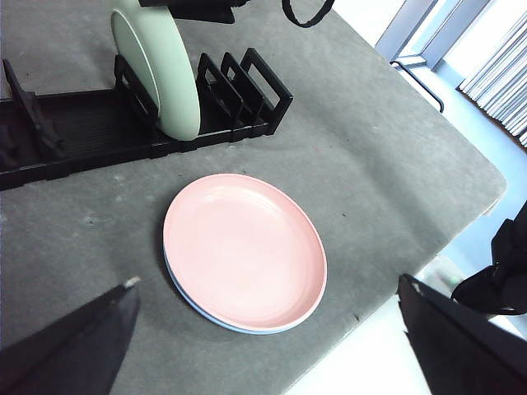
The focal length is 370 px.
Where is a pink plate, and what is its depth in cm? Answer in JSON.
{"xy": [244, 250], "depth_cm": 45.5}
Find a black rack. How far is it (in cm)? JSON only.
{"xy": [55, 136], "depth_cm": 44.0}
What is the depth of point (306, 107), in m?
0.718
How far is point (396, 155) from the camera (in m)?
0.741
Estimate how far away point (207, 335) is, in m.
0.382
